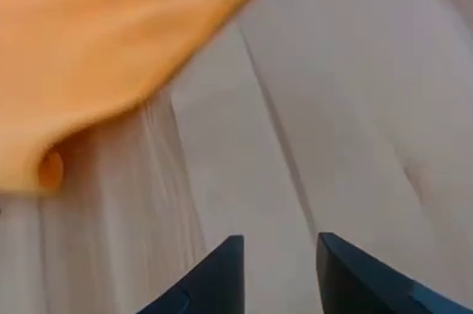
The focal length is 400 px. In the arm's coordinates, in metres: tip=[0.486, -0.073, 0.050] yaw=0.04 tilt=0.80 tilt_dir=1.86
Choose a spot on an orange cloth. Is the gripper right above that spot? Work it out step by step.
Orange cloth: pixel (9, 50)
Going straight down, the gripper lands at: (298, 281)
Error right in the picture ~ -0.163 m
Error up in the picture ~ 0.143 m
Picture right, in the arm's axes = (cos(yaw), sin(yaw)) = (cos(0.04), sin(0.04)) = (0.999, 0.040)
Picture up, in the arm's axes = (-sin(yaw), cos(yaw)) = (-0.040, 0.999)
Move = error right * picture right + error up * picture up = -0.163 * (0.999, 0.040) + 0.143 * (-0.040, 0.999) = (-0.169, 0.136) m
New position = tip + move = (0.486, -0.073) + (-0.169, 0.136) = (0.317, 0.063) m
Distance to move = sqrt((-0.169)**2 + 0.136**2) = 0.217 m
Lined up (within 0.02 m)? 0.217 >= 0.02, so no
